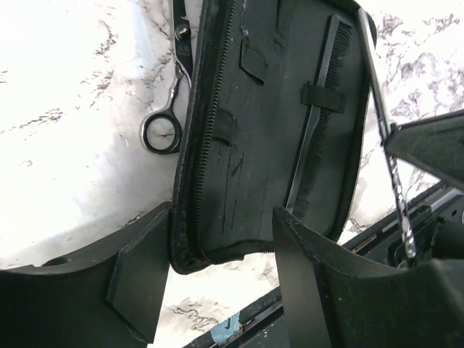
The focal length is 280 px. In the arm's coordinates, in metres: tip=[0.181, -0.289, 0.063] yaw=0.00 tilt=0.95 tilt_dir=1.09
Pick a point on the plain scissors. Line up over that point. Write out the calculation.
Plain scissors: pixel (181, 25)
Spot straight below the gripper: (207, 208)
Offset right in the image ≈ -0.004 m
Offset up in the image ≈ 0.110 m
Image right, in the arm's axes = (cos(yaw), sin(yaw)) = (cos(0.00), sin(0.00)) = (1.000, 0.000)
Image up, in the arm's axes = (-sin(yaw), cos(yaw)) = (0.000, 1.000)
Move = offset right · image right + offset up · image up = -0.004 · (1.000, 0.000) + 0.110 · (0.000, 1.000) = (-0.004, 0.110) m
New position = tip + move = (0.181, -0.289) + (-0.004, 0.110) = (0.177, -0.179) m
Length of the move = √((-0.004)² + 0.110²) = 0.110 m
Lined up to begin with (within 0.02 m)? 0.110 ≥ 0.02, so no
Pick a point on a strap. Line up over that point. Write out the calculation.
Strap: pixel (317, 96)
Spot straight below the gripper: (207, 208)
Offset right in the image ≈ 0.109 m
Offset up in the image ≈ 0.079 m
Image right, in the arm's axes = (cos(yaw), sin(yaw)) = (cos(0.00), sin(0.00)) = (1.000, 0.000)
Image up, in the arm's axes = (-sin(yaw), cos(yaw)) = (0.000, 1.000)
Move = offset right · image right + offset up · image up = 0.109 · (1.000, 0.000) + 0.079 · (0.000, 1.000) = (0.109, 0.079) m
New position = tip + move = (0.181, -0.289) + (0.109, 0.079) = (0.290, -0.210) m
Length of the move = √(0.109² + 0.079²) = 0.135 m
Lined up to begin with (within 0.02 m)? 0.135 ≥ 0.02, so no
